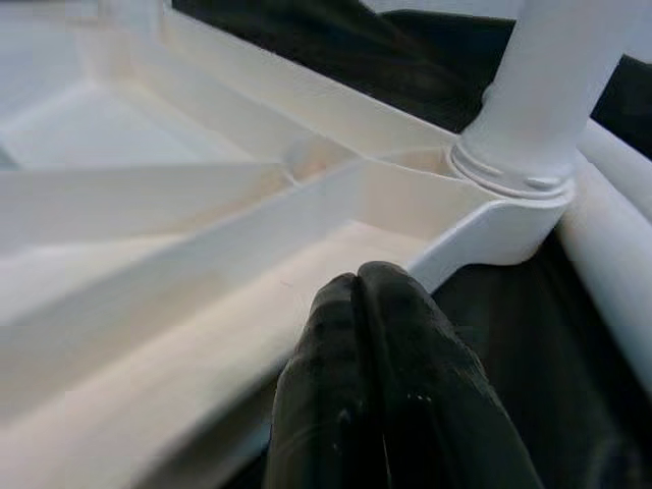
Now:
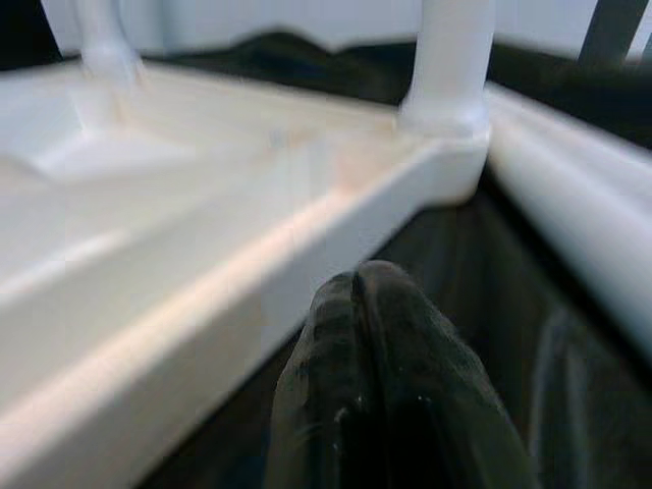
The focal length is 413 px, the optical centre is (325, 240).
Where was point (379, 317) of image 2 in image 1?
on the gripper
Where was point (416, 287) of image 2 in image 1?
on the gripper
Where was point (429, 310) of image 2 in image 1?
on the gripper
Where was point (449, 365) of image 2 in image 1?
on the gripper
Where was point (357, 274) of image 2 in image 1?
on the gripper
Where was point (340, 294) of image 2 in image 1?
on the gripper
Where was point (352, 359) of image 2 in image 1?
on the gripper
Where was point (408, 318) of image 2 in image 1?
on the gripper
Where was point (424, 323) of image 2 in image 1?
on the gripper
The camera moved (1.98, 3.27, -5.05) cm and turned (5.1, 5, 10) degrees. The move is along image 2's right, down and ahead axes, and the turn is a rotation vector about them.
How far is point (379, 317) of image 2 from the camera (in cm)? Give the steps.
In image 1: it moves with the camera, so can't triangulate
Depth by eye ≈ 6.9 cm
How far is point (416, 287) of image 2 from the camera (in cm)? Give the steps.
In image 1: it moves with the camera, so can't triangulate
Depth by eye ≈ 8.0 cm
